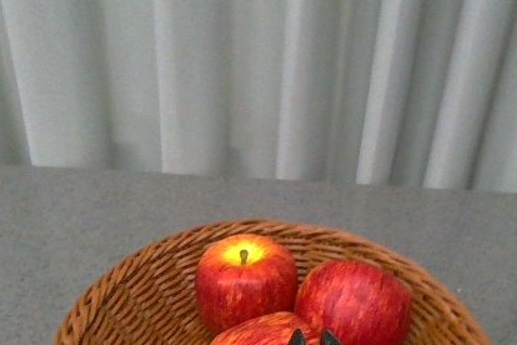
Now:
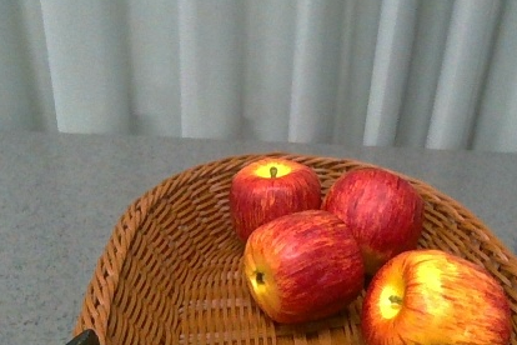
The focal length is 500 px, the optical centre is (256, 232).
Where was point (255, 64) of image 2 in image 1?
[241, 94]
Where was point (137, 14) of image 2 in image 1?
[114, 40]
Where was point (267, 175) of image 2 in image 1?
[237, 260]
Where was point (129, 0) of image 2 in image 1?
[105, 26]
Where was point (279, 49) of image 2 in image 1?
[266, 80]
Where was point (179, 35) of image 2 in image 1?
[158, 65]
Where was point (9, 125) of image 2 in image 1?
out of view
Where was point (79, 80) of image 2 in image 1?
[51, 111]
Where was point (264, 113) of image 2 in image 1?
[251, 145]
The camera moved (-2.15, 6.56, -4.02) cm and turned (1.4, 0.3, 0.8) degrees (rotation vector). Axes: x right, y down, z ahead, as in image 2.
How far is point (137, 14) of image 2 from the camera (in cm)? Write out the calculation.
In image 1: (114, 40)
Lens distortion: small
Without the rotation = (114, 40) rotated by (-1.4, -0.3, -0.8) degrees = (110, 56)
Shift in y = 56 - 14 = 42 px
Pixels from centre = 56 - 232 = -176 px
Depth = (focal length * move down - pixels from centre * move ahead) / shift = (500 * 6.56 - (-176) * (-4.02)) / 42 = (3280 - 707.52) / 42 = 2572.48 / 42 = 61.2 cm
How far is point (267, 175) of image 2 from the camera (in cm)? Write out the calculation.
In image 1: (237, 260)
Lens distortion: small
Without the rotation = (237, 260) rotated by (-1.4, -0.3, -0.8) degrees = (235, 273)
Shift in y = 273 - 175 = 98 px
Pixels from centre = 273 - 232 = 41 px
Depth = (focal length * move down - pixels from centre * move ahead) / shift = (500 * 6.56 - 41 * (-4.02)) / 98 = (3280 - (-164.82)) / 98 = 3444.82 / 98 = 35.2 cm
